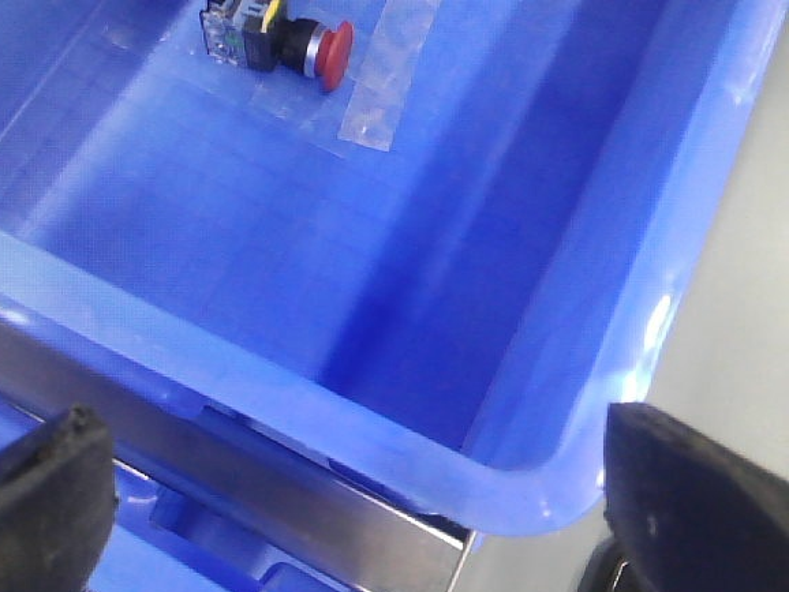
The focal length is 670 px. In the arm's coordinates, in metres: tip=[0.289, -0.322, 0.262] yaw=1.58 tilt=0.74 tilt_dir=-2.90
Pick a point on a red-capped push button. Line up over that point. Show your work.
Red-capped push button: at (332, 60)
Going straight down, the gripper lands at: (426, 534)
Gap right in the image: about -0.049 m
Gap up in the image: about 0.246 m
Image right, in the arm's axes = (cos(yaw), sin(yaw)) = (cos(1.58), sin(1.58)) = (-0.009, 1.000)
Image up, in the arm's axes = (-sin(yaw), cos(yaw)) = (-1.000, -0.009)
Move = gap right * image right + gap up * image up = -0.049 * (-0.009, 1.000) + 0.246 * (-1.000, -0.009) = (-0.246, -0.051) m
New position = tip + move = (0.289, -0.322) + (-0.246, -0.051) = (0.043, -0.373) m
Length of the move = sqrt((-0.246)^2 + (-0.051)^2) = 0.251 m
Lined up already (within 0.02 m)? 0.251 >= 0.02, so no
